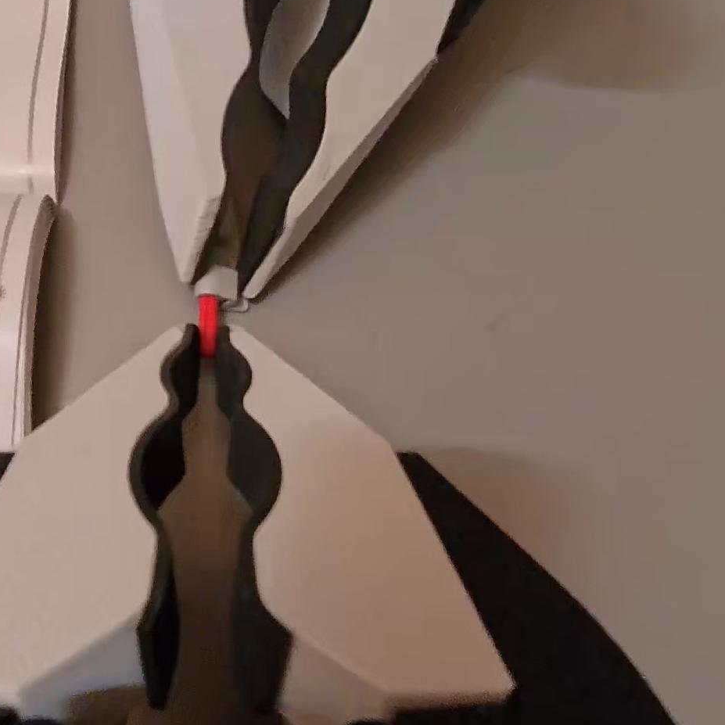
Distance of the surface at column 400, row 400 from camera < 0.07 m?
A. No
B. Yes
A.
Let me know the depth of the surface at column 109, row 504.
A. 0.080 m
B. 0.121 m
A.
